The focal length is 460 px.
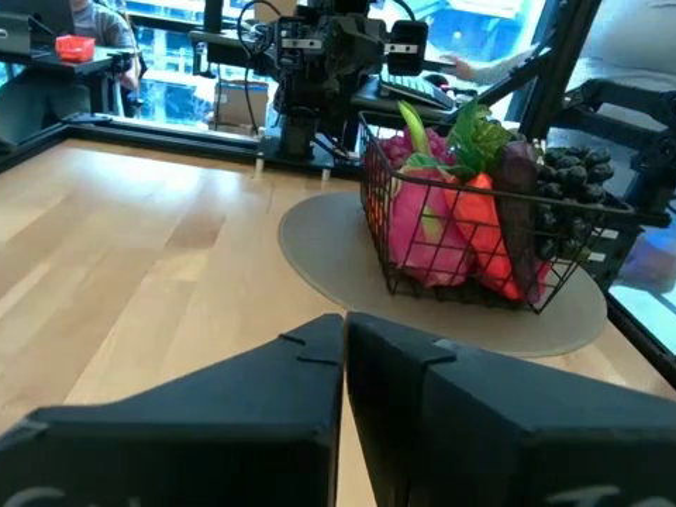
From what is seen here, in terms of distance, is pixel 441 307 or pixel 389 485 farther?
pixel 441 307

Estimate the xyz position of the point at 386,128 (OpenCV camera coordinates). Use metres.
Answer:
(0.120, -0.317, 1.174)

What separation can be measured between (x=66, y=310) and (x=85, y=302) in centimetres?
1.6

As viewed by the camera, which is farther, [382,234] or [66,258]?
[382,234]

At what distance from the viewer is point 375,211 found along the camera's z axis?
536mm

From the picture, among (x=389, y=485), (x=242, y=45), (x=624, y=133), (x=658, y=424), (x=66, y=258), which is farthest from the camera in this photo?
(x=242, y=45)

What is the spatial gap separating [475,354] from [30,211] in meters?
0.530

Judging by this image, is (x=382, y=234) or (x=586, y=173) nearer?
(x=586, y=173)

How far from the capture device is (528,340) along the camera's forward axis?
41.5 centimetres

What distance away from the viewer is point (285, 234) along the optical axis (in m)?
0.524

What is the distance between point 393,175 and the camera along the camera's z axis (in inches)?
16.39

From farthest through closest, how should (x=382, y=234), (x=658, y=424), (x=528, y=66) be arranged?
(x=528, y=66), (x=382, y=234), (x=658, y=424)

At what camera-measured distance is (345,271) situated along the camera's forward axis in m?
0.468

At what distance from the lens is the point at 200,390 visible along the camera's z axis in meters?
0.052

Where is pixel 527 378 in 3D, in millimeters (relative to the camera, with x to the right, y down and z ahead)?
(24, 16, 59)

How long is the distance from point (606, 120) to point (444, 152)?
517mm

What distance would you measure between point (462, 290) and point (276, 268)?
192mm

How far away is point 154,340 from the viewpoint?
12.51 inches

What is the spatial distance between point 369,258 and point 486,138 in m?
0.171

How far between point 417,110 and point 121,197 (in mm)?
804

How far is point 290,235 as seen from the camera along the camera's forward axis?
0.523 m

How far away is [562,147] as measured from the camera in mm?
489

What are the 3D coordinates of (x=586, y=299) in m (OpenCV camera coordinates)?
(0.269, 0.050, 0.515)
